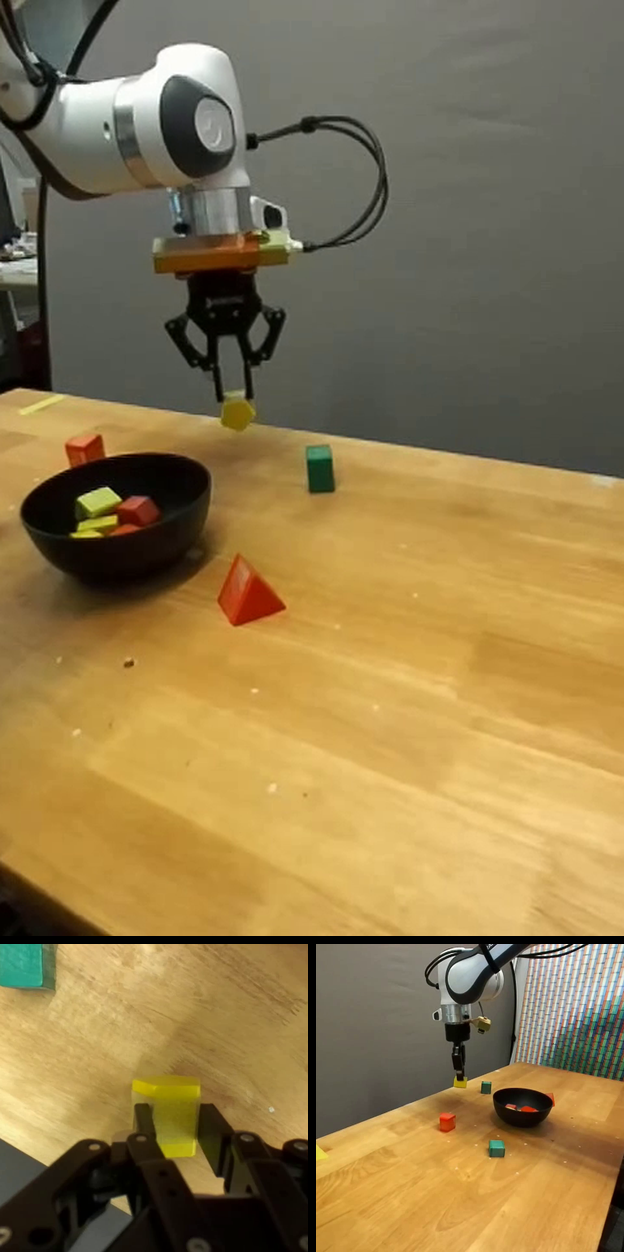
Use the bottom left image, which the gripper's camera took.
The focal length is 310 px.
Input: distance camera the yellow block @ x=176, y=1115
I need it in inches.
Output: Close to 6.6 in.
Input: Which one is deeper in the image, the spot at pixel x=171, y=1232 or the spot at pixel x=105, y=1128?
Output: The spot at pixel x=105, y=1128 is further.
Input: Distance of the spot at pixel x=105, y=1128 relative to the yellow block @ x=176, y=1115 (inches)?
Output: Estimated: 4.0 in.
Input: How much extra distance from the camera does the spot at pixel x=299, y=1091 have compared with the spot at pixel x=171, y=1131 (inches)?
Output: Close to 3.7 in.
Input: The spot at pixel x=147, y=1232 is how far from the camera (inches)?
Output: Approximately 3.2 in.
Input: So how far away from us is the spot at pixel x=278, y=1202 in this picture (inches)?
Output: The camera is 3.4 in from the spot at pixel x=278, y=1202.
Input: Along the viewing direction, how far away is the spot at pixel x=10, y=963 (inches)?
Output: It's 7.0 in away.
